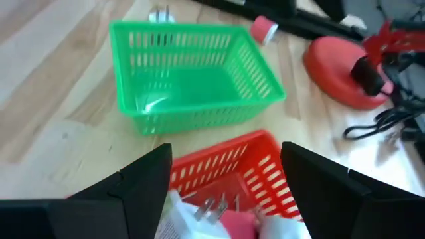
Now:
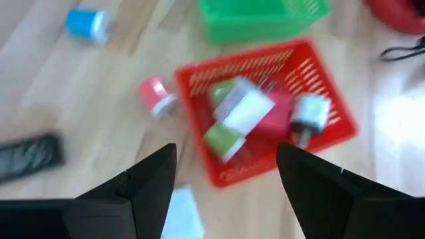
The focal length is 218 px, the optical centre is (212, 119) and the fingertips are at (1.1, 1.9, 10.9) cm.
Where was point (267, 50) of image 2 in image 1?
[214, 150]
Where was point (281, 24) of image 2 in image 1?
[230, 112]
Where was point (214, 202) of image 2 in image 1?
out of view
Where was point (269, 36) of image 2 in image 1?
[219, 124]
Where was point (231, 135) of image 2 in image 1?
out of view
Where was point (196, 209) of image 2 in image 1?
out of view
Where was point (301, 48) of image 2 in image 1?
[258, 142]
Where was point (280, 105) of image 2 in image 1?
[241, 226]
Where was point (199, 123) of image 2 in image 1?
out of view
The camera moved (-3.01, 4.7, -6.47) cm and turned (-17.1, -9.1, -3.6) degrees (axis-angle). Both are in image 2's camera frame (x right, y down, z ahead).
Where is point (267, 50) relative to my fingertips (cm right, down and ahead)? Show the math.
Match in image 1: (214, 150)
Lens distortion: small
Corrected for the turn = (214, 150) rotated by (17.1, 9.1, 3.6) degrees = (249, 86)
Disparity in y = 86 − 50 = 36 px
Pixels from centre = 86 − 119 = -33 px
Depth = (focal length × move down − pixels from centre × move ahead) / disparity = (218 × 4.7 − (-33) × (-6.47)) / 36 = (1024.6 − 213.51) / 36 = 811.09 / 36 = 22.5 cm
Right of the camera = (x − centre x) × depth / focal length = (267 − 212) × 22.5 / 218 = 5.7 cm
Down from the camera = (y − centre y) × depth / focal length = (50 − 119) × 22.5 / 218 = -7.1 cm
From the fingertips = (right, down, depth) − fingertips = (5.7, -7.1, 22.5) − (1.1, 1.9, 10.9) = (4.6, -9.0, 11.6) cm
Between the fingers? no
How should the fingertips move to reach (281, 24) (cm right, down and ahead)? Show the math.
Match in image 1: (230, 112)
Lens distortion: small
Corrected for the turn = (230, 112) rotated by (17.1, 9.1, 3.6) degrees = (271, 45)
Disparity in y = 45 − 24 = 21 px
Pixels from centre = 45 − 119 = -74 px
Depth = (focal length × move down − pixels from centre × move ahead) / disparity = (218 × 4.7 − (-74) × (-6.47)) / 21 = (1024.6 − 478.78) / 21 = 545.82 / 21 = 26.0 cm
Right of the camera = (x − centre x) × depth / focal length = (281 − 212) × 26.0 / 218 = 8.2 cm
Down from the camera = (y − centre y) × depth / focal length = (24 − 119) × 26.0 / 218 = -11.3 cm
From the fingertips = (right, down, depth) − fingertips = (8.2, -11.3, 26.0) − (1.1, 1.9, 10.9) = (7.1, -13.2, 15.1) cm
Between the fingers? no
